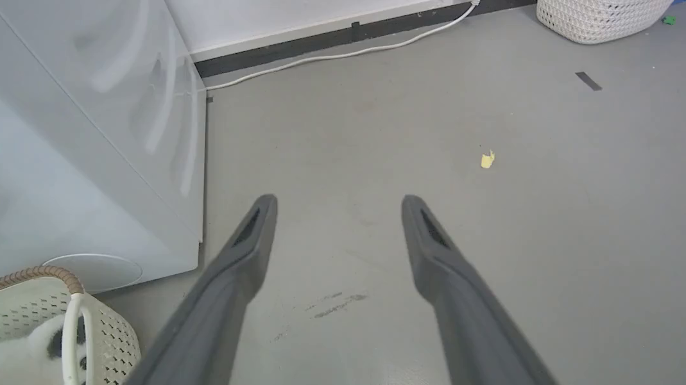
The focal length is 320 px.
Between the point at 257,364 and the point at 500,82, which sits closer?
the point at 257,364

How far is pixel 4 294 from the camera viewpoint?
320 mm

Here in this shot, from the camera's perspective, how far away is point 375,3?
737mm

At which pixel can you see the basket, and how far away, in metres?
[47,312], 0.364 metres

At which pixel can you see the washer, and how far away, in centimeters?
[49, 118], 22.5 centimeters

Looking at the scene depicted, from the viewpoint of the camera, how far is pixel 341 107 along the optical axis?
2.190 ft

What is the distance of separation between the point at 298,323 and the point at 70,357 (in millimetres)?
246

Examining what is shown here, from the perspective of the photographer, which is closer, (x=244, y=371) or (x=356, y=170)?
(x=244, y=371)

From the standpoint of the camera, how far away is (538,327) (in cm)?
40.2

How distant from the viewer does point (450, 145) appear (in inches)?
23.21

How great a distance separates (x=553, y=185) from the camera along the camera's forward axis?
52.6cm

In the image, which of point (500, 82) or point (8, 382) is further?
point (500, 82)

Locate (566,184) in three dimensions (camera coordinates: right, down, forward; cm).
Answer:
(36.7, -1.3, 52.4)

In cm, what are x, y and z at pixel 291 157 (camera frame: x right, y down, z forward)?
(-9.9, -6.7, 59.6)

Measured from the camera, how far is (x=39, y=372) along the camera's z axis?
0.316 metres

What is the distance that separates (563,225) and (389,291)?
28.6 centimetres

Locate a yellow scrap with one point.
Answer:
(487, 160)

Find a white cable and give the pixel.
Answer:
(338, 56)

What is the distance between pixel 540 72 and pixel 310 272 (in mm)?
658

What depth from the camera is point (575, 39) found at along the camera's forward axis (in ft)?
2.431

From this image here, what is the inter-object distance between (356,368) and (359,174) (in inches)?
12.04
